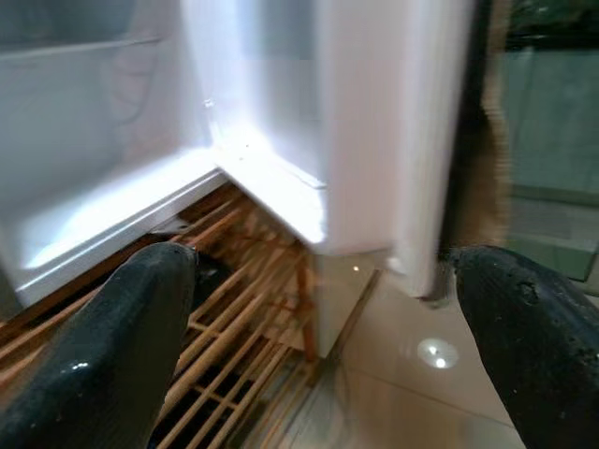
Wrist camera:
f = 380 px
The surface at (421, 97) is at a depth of 24.7cm.
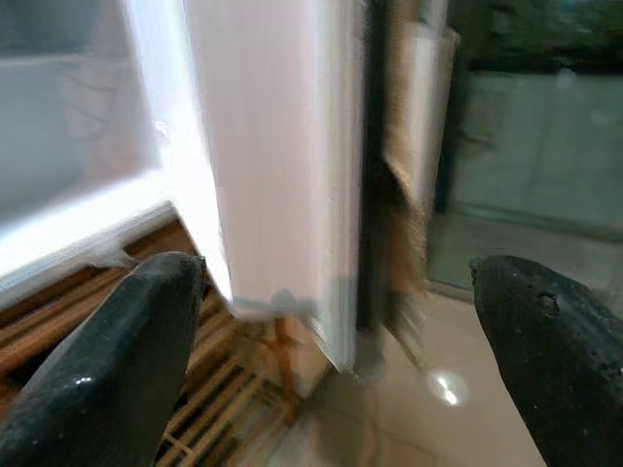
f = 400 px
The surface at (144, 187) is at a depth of 56.4cm.
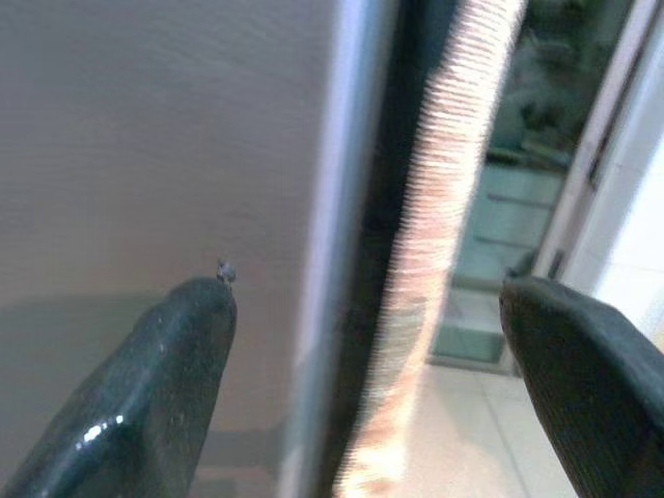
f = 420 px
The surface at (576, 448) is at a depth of 7.2cm.
